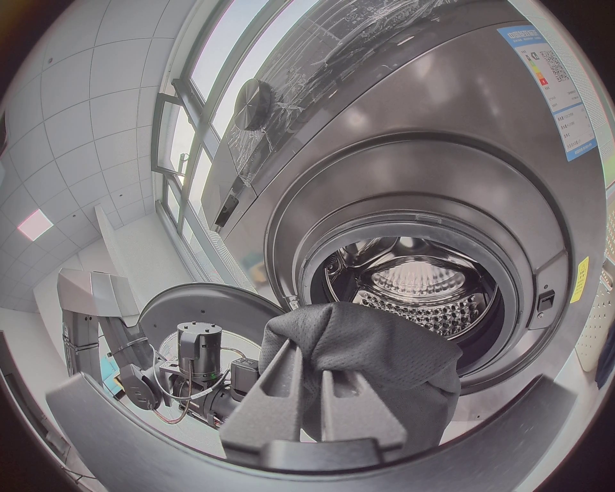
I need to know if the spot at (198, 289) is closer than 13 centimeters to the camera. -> no
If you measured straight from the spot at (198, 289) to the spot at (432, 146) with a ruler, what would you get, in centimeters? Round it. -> ~39 centimeters
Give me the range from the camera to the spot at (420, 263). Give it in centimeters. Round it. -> ~42 centimeters
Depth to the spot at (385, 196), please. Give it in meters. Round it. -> ~0.14 meters
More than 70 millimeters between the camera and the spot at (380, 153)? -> yes
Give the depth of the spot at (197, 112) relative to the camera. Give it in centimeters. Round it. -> ~124 centimeters
